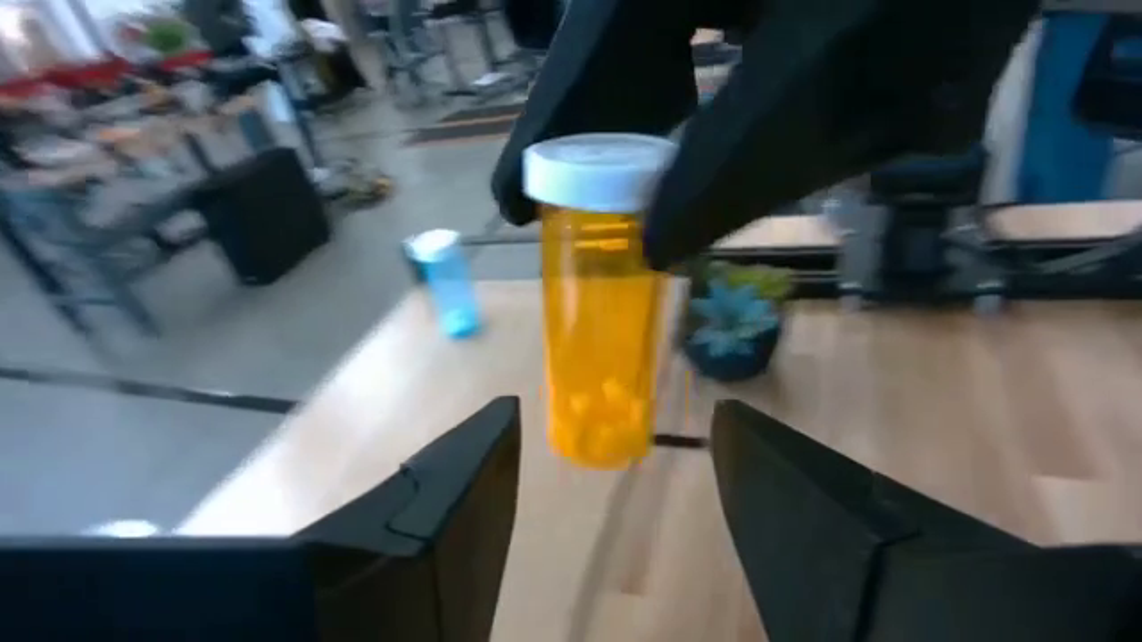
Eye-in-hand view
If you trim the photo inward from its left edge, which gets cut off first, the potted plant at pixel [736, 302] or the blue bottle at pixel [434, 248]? the blue bottle
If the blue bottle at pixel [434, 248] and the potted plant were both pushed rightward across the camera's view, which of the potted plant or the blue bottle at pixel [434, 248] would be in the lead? the potted plant
